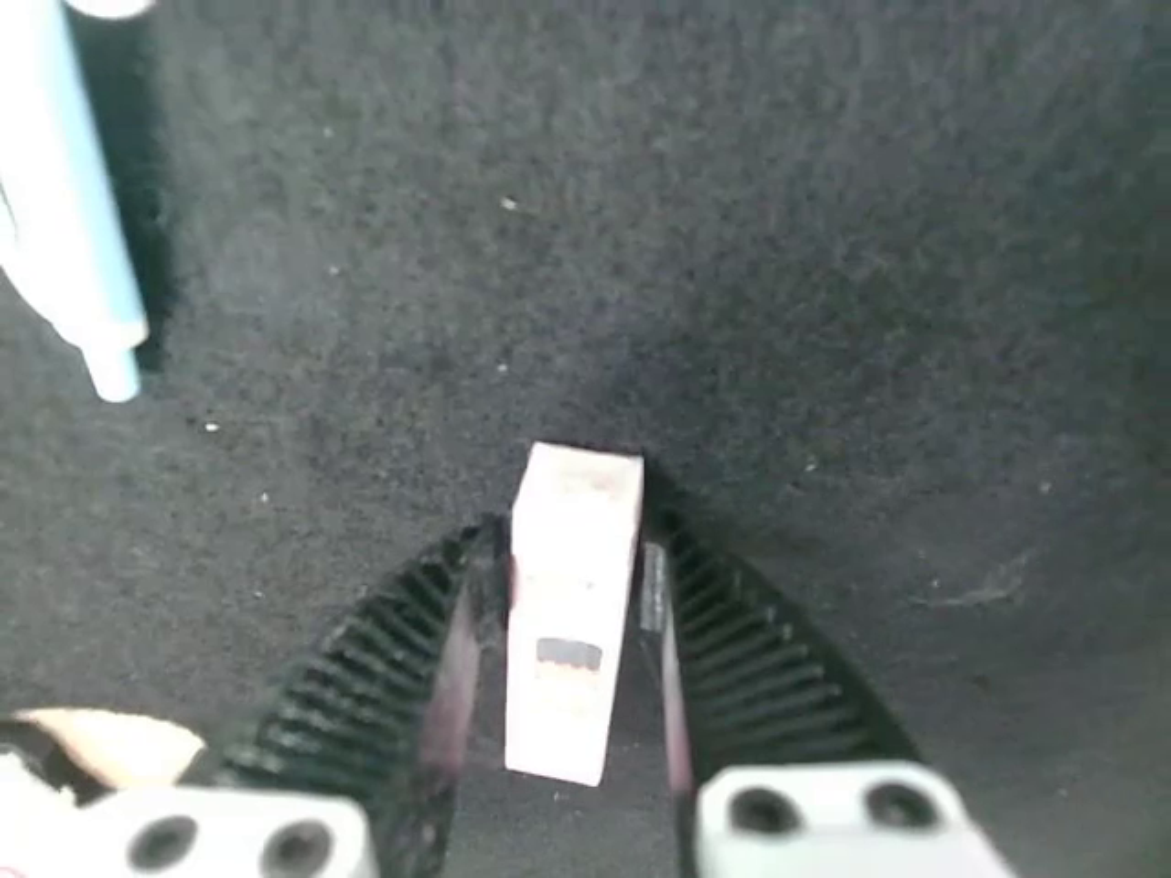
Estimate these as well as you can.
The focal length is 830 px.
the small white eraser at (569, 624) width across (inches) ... 0.7
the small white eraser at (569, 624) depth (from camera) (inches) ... 4.7
